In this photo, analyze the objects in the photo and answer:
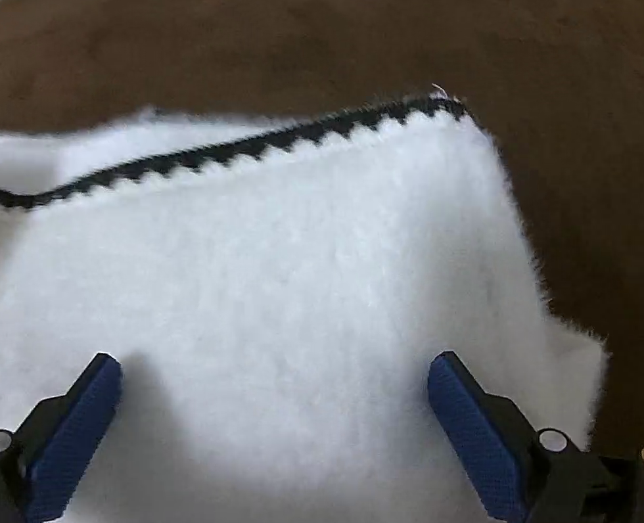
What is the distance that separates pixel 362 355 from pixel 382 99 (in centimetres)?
14.4

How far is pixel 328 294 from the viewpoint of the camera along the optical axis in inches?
5.83

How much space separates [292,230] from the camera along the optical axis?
0.157 metres

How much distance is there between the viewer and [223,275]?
0.147 meters

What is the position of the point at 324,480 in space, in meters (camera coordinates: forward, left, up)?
(0.118, -0.002, -0.070)

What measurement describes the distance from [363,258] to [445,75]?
5.98 inches

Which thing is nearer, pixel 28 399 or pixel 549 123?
pixel 28 399

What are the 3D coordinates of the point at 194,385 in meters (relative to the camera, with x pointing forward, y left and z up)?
(0.128, 0.042, -0.042)

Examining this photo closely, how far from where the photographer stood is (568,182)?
21.1cm

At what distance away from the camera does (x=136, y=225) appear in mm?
152

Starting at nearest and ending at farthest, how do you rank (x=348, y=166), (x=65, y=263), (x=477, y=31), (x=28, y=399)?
(x=28, y=399)
(x=65, y=263)
(x=348, y=166)
(x=477, y=31)

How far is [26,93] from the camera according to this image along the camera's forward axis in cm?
18.6

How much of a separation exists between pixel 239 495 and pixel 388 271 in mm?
96

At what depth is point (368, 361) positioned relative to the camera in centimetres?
13.9

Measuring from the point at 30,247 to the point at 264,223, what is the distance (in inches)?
4.08

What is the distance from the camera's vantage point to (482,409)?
0.298 feet

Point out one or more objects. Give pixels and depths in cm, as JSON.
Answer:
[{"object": "brown bed cover", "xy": [342, 24], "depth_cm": 24.0}]

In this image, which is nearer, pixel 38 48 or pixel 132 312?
pixel 132 312
